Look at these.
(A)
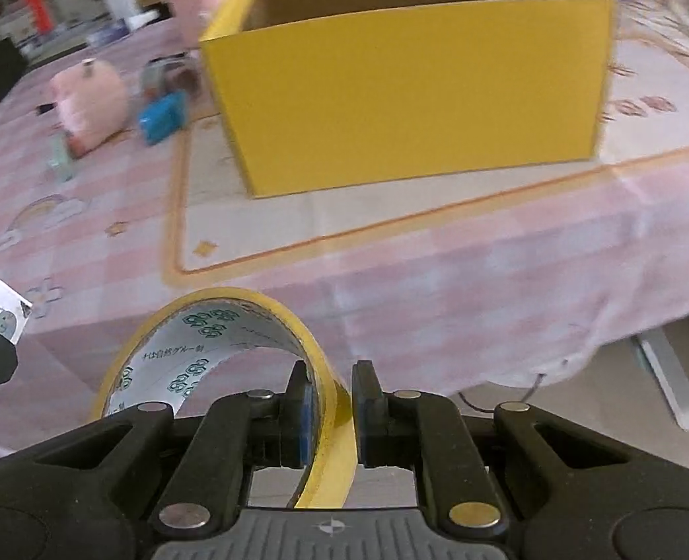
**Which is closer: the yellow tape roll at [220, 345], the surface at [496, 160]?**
The yellow tape roll at [220, 345].

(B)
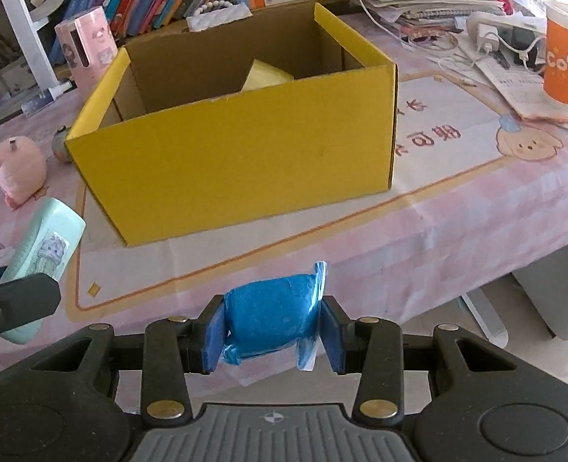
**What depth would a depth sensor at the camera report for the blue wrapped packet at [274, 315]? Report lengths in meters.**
0.127m.

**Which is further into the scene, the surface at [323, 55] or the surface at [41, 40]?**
The surface at [41, 40].

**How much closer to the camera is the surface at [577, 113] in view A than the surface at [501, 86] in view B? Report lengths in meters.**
0.130m.

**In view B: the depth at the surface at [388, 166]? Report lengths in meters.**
0.290m.

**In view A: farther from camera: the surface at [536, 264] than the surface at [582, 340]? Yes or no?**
No.

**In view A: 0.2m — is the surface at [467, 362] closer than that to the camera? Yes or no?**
No.

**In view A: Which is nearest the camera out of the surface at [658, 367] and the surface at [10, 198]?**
The surface at [10, 198].

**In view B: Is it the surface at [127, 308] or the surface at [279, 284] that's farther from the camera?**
The surface at [127, 308].

